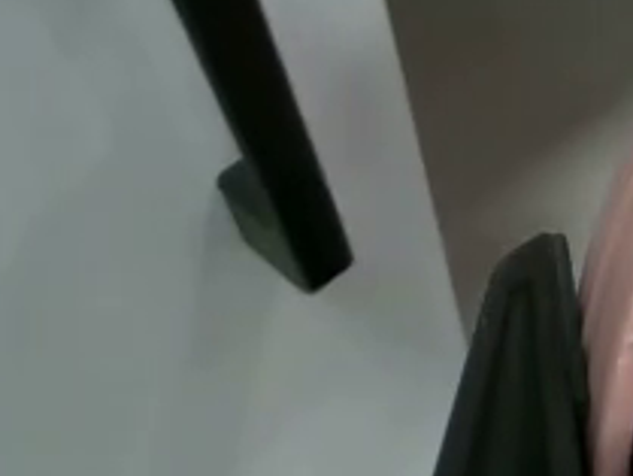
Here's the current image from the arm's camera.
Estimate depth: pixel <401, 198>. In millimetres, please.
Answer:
222
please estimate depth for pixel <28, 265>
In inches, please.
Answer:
6.6
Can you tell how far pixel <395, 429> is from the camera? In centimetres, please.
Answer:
26.3
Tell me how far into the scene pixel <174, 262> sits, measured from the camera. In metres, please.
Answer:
0.187
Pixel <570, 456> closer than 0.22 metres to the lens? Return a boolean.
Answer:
True
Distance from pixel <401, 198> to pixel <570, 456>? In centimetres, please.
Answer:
13.5
